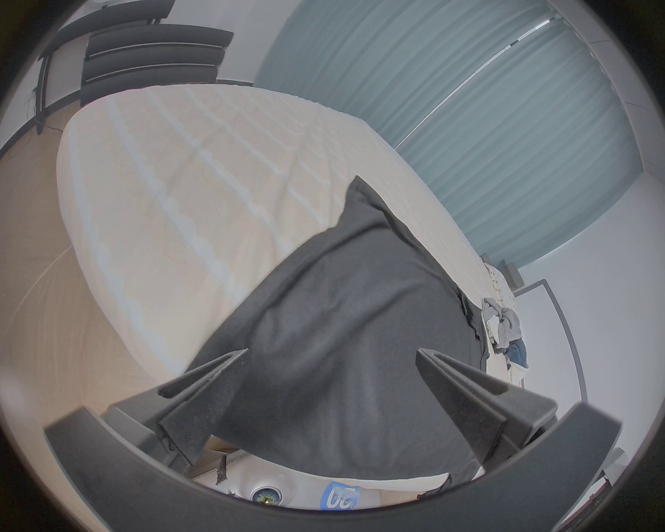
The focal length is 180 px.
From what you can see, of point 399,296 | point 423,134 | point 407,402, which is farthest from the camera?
point 423,134

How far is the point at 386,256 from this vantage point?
0.29m

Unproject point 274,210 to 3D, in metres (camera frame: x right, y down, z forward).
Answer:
(-0.066, -0.064, 0.198)

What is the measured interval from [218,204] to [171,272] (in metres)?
0.08

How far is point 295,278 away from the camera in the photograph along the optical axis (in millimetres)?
167

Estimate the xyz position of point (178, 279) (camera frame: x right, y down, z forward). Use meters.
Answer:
(-0.118, 0.011, 0.112)

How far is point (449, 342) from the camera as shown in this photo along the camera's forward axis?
29.5 centimetres

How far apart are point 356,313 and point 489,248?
1986mm

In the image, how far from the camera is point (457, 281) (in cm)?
48.3

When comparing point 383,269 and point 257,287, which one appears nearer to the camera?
point 257,287

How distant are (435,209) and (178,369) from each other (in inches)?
39.77

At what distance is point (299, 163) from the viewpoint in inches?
10.78

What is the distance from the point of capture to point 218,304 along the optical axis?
0.406ft

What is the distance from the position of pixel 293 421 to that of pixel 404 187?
71.5 centimetres

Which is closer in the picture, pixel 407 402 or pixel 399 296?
pixel 407 402

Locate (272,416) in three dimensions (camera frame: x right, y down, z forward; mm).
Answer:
(-44, 112, 105)

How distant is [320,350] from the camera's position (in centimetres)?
14.9

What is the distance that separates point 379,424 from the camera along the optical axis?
14.2cm

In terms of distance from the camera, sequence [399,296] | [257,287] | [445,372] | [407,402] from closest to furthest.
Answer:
[445,372], [257,287], [407,402], [399,296]

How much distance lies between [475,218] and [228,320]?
185.6cm

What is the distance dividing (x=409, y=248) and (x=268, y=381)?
1.129 feet

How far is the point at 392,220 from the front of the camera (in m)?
0.34

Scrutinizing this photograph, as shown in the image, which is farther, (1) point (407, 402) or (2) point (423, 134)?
(2) point (423, 134)
